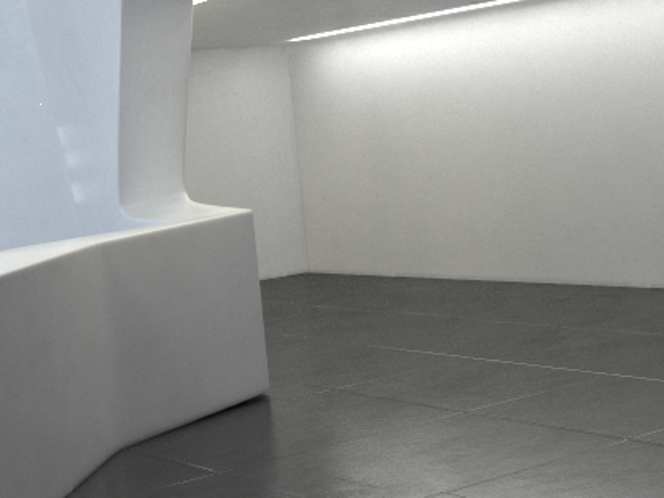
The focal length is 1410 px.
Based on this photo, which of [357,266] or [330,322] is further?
[357,266]

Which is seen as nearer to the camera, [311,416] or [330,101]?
[311,416]

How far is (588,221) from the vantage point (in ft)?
61.6

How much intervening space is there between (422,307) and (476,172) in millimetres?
2968

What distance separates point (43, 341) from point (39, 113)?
7.60 meters

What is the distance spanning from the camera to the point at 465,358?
14.2 m

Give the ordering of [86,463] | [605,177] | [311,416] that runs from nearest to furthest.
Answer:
1. [86,463]
2. [311,416]
3. [605,177]

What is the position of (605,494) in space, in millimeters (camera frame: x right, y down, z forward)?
(1686, 1504, 8930)

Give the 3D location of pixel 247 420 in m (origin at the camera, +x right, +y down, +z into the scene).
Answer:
(-0.72, 1.45, 12.11)

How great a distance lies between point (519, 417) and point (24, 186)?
8.10 metres

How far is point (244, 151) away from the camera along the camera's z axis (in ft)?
75.7

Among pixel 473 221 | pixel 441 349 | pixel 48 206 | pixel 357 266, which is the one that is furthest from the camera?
pixel 357 266

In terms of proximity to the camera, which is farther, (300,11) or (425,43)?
(425,43)

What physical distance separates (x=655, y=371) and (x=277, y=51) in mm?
12250

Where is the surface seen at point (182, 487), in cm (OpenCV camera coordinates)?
(-105, 167, 1002)

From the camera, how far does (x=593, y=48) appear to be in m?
18.3

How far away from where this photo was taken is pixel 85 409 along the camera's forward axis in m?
10.6

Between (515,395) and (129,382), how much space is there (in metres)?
3.26

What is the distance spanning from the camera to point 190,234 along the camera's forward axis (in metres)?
12.3

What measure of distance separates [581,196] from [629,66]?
1.92 m

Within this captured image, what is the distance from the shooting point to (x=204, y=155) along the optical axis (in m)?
22.6

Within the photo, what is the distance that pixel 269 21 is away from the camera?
18.4m

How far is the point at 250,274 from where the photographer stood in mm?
13000
